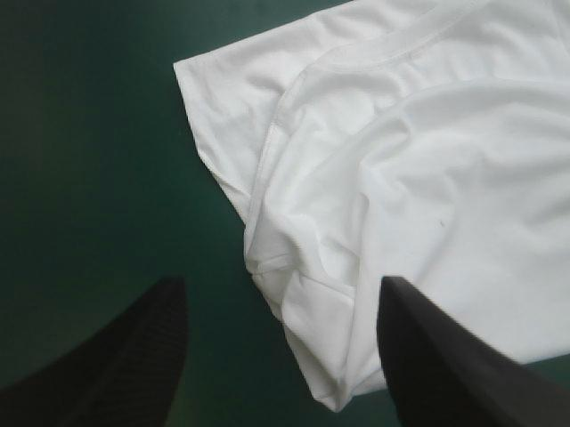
Query: What's the z-distance of pixel (445, 35) from the camera? Give it in cm.
Result: about 37.2 cm
Query: What's the z-distance of pixel (441, 407) from the camera? Give it in cm.
Result: about 7.9 cm
Query: What's the z-distance of pixel (460, 248) from the camera? Give it in cm.
Result: about 34.7 cm
Query: What's the z-distance of pixel (102, 262) from the camera? Give it in cm.
Result: about 35.0 cm
Query: What's the z-distance of pixel (407, 65) from the camera? Give it in cm.
Result: about 36.8 cm
Query: What's the z-distance of pixel (531, 129) from the camera? Give it in cm.
Result: about 35.1 cm
Query: Find the distance between pixel (476, 334) and the camera. Give it in cm.
Result: about 33.7 cm
